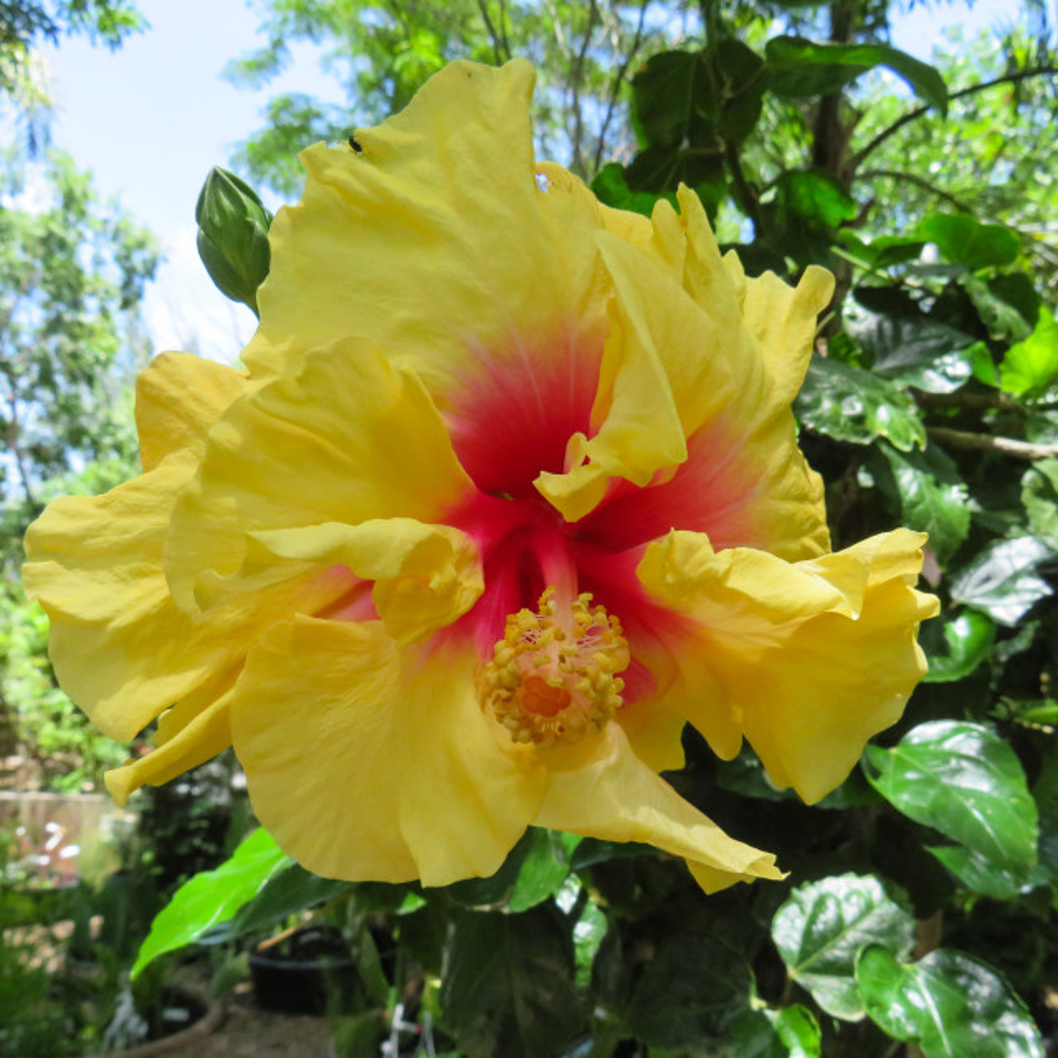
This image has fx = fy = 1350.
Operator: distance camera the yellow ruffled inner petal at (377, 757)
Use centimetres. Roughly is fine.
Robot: 22
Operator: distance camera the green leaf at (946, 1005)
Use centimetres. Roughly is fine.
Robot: 33
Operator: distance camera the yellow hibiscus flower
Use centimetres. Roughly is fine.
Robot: 23
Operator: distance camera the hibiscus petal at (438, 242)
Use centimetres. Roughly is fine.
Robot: 22
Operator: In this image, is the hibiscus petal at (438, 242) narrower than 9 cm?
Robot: yes
